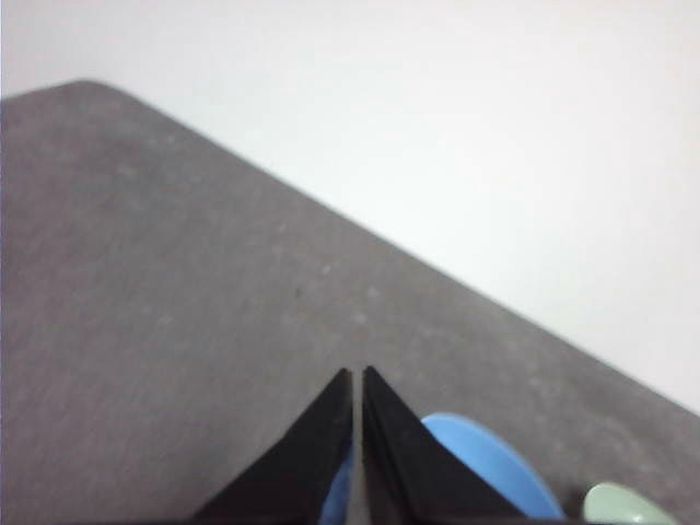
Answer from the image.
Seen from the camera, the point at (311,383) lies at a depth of 40.6 cm.
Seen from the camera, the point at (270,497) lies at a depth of 7.2 cm.
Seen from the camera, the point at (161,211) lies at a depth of 49.0 cm.
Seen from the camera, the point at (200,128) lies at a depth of 69.7 cm.
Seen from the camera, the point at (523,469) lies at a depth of 37.8 cm.
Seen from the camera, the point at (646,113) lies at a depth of 67.7 cm.
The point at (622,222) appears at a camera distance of 74.5 cm.
